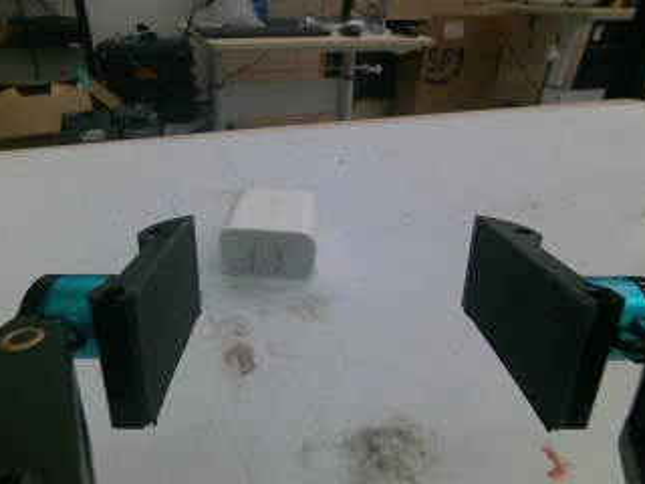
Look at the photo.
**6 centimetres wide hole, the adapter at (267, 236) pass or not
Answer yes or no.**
yes

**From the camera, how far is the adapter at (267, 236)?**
Close to 21.0 centimetres.

